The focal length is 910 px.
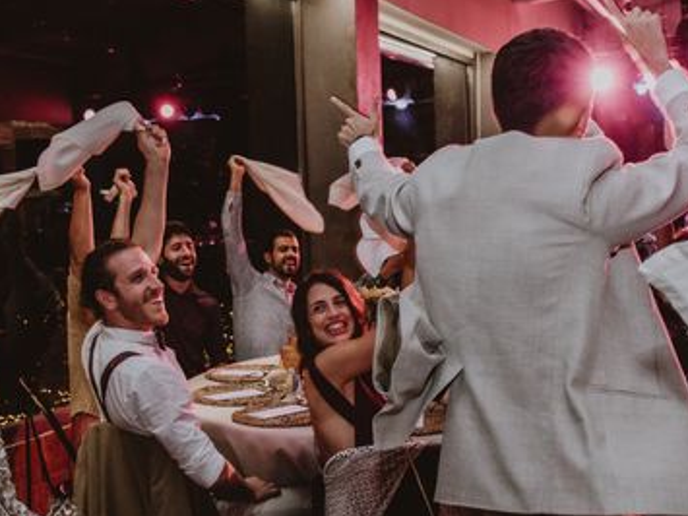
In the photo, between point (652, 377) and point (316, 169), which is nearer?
point (652, 377)

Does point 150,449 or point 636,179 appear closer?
point 636,179

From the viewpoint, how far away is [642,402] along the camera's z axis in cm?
167

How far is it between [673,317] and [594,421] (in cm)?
182

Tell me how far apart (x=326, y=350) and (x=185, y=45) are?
14.2 ft

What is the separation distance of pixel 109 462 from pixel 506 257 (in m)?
1.66

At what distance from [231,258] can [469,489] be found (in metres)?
3.43

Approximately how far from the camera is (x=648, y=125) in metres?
14.2

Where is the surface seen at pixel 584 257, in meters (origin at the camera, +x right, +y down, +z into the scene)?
(0.44, 0.00, 1.66)

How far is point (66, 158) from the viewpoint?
10.1 ft

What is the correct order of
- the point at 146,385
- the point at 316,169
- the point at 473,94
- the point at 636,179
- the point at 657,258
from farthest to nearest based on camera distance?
1. the point at 473,94
2. the point at 316,169
3. the point at 146,385
4. the point at 636,179
5. the point at 657,258

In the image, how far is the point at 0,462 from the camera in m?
2.43

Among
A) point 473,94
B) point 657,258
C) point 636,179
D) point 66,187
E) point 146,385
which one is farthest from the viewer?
point 473,94

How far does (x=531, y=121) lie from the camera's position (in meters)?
1.79

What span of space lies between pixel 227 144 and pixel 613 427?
6.47m

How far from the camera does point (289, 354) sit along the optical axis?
395 cm

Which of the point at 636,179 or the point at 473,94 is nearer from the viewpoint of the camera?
the point at 636,179

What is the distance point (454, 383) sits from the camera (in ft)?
6.04

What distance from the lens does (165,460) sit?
2.84m

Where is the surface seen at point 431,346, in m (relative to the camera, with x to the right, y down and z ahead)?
(0.18, 0.18, 1.83)

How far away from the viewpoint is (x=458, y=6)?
324 inches

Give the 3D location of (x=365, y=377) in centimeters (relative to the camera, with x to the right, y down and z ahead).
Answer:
(7, 39, 302)

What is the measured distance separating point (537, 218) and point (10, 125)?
3994 mm
